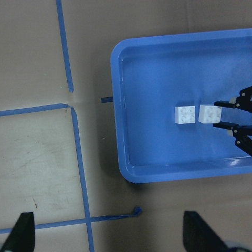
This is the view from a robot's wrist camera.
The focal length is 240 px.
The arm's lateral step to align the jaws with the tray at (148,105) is 10 cm right.
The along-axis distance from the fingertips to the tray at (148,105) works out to 33 cm.
